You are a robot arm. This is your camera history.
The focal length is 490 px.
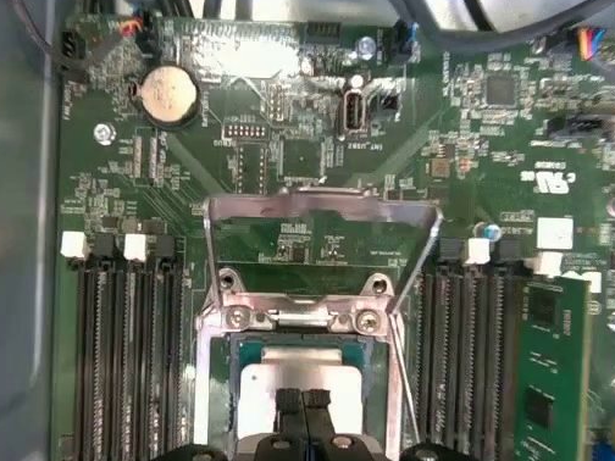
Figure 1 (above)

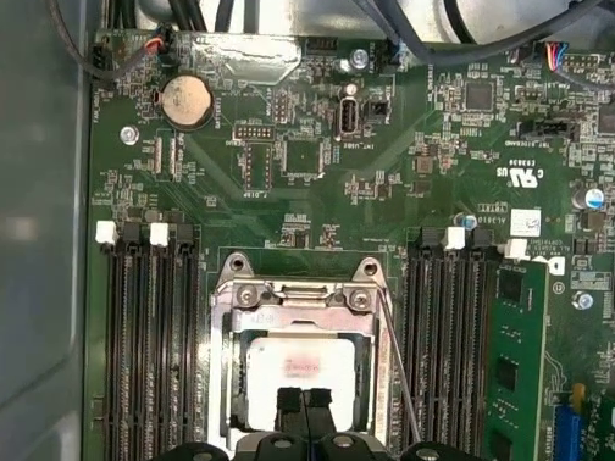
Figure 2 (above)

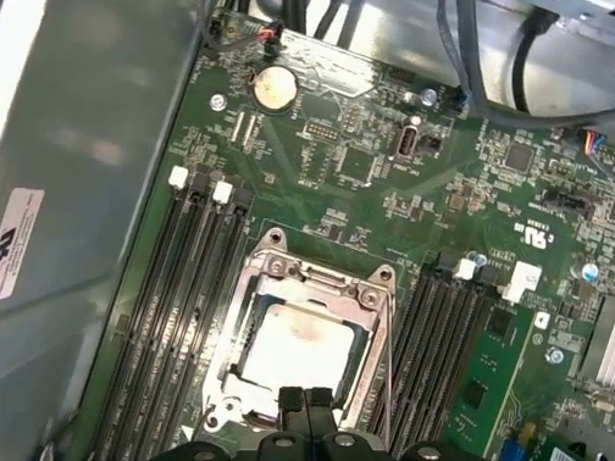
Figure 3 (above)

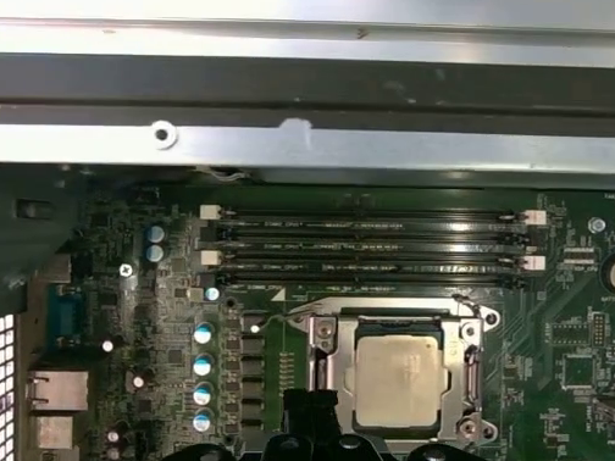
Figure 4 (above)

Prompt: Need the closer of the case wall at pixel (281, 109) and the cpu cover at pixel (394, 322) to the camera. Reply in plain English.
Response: Should be the case wall.

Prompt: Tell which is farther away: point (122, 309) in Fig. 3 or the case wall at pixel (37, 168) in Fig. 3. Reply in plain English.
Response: Point (122, 309) in Fig. 3 is deeper.

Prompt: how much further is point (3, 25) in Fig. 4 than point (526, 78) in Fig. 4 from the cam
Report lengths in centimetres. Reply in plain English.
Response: Around 16 centimeters deeper.

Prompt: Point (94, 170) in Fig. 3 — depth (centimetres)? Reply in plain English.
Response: Around 15 centimeters.

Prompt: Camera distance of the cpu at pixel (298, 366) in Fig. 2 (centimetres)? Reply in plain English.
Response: The cpu at pixel (298, 366) in Fig. 2 sits about 20 centimeters away.

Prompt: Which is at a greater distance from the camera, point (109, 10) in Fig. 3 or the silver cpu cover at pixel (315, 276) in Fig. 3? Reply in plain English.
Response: The silver cpu cover at pixel (315, 276) in Fig. 3 is the more distant one.

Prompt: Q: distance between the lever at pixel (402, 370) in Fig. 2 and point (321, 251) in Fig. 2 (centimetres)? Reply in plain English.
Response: approx 6 centimeters

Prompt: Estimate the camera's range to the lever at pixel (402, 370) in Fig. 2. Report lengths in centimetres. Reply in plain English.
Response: It's roughly 19 centimeters from the lens.

